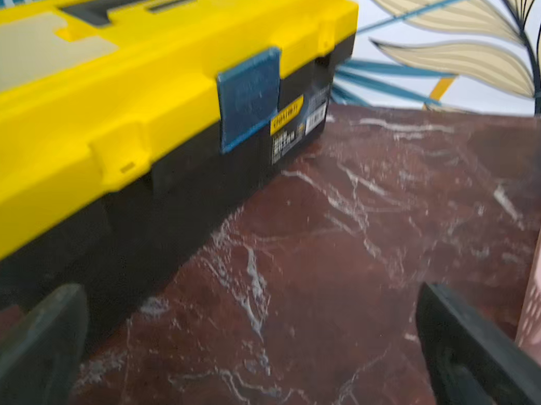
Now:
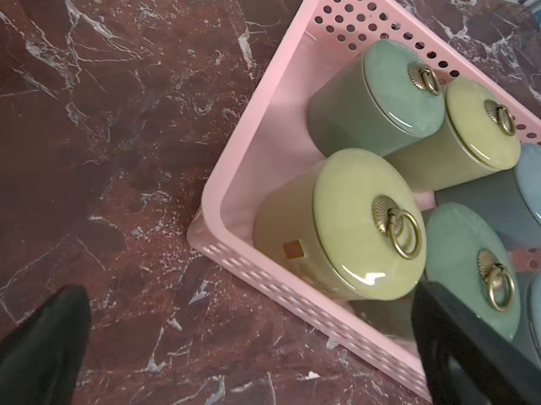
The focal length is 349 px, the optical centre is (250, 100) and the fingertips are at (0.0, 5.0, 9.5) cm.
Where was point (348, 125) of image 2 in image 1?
out of view
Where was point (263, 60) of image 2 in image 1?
[530, 210]
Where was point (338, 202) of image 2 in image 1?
out of view
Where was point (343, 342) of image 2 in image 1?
out of view
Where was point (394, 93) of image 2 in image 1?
out of view
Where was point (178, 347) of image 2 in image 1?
out of view
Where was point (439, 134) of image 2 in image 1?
out of view
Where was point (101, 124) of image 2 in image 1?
[394, 257]
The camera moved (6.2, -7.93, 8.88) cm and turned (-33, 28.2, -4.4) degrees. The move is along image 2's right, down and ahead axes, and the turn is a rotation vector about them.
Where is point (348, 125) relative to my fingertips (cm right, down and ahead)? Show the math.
In image 1: out of view, so can't triangulate
Depth by eye ≈ 27.7 cm
Right of the camera = (x - centre x) · depth / focal length = (348 - 250) · 27.7 / 349 = 7.8 cm
Down from the camera = (y - centre y) · depth / focal length = (125 - 100) · 27.7 / 349 = 2.0 cm
From the fingertips = (right, down, depth) - fingertips = (7.8, 2.0, 27.7) - (0.0, 5.0, 9.5) = (7.8, -3.0, 18.2) cm
Between the fingers? no
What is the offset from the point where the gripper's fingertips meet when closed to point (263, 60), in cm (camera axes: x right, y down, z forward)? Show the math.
In image 1: (530, 210)
Lens distortion: small, but non-square pixels can throw off triangulation
Depth by eye ≈ 33.8 cm
Right of the camera ≈ 1.3 cm
Down from the camera ≈ -3.6 cm
From the fingertips = (right, down, depth) - fingertips = (1.3, -3.6, 33.8) - (0.0, 5.0, 9.5) = (1.3, -8.6, 24.3) cm
Between the fingers? no
